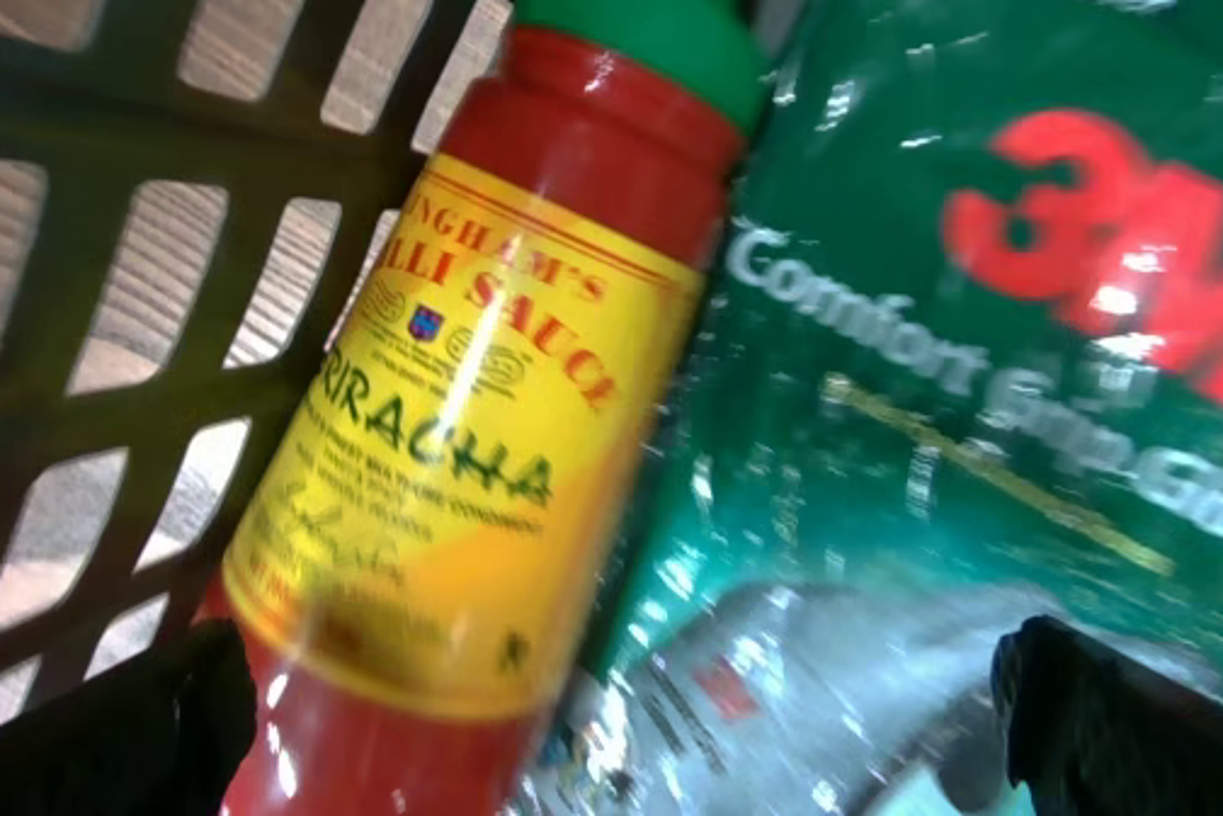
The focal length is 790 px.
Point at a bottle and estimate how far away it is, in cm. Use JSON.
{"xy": [404, 586], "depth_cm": 10.7}
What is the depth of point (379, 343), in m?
0.11
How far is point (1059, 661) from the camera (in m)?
0.09
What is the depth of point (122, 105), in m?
0.07
